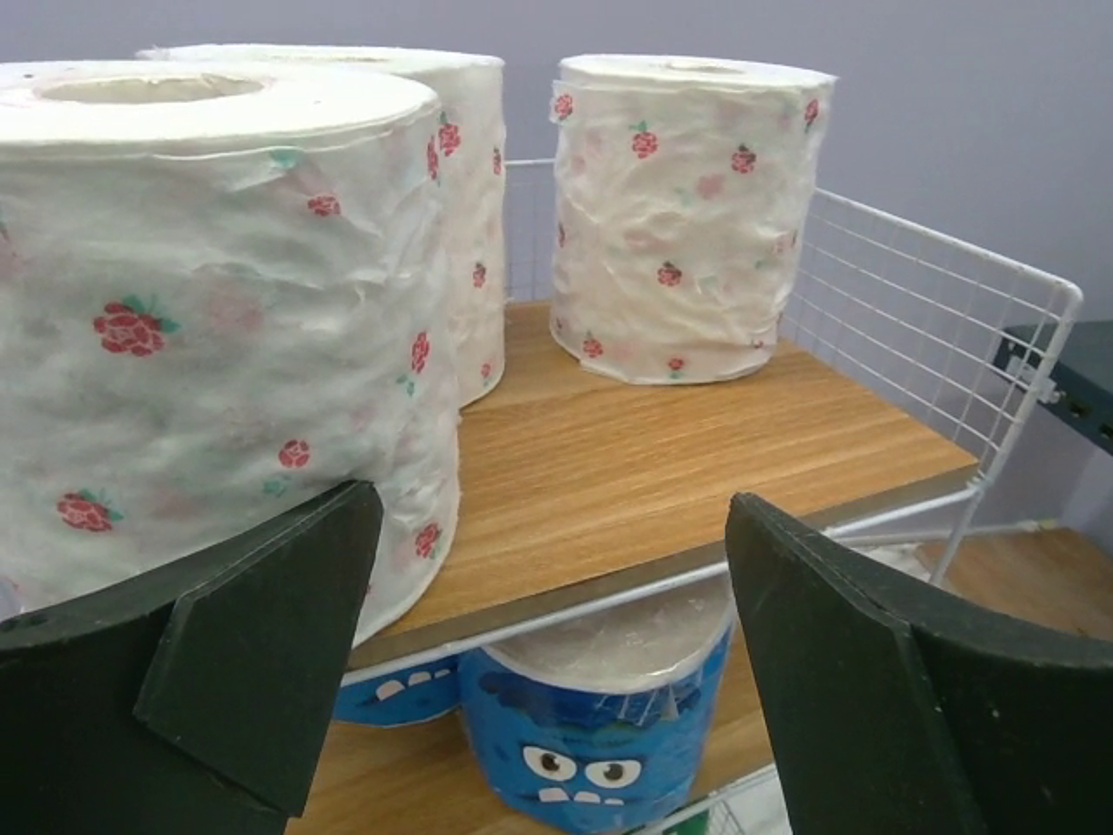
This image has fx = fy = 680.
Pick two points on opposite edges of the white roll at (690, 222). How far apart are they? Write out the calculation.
Actual span ≈ 9.3 cm
Opposite edges: (559, 213), (800, 230)
Span in the image = √((800 − 559)² + (230 − 213)²) = 242 px
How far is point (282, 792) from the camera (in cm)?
11.4
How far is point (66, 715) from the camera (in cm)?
6.4
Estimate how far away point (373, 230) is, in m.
0.13
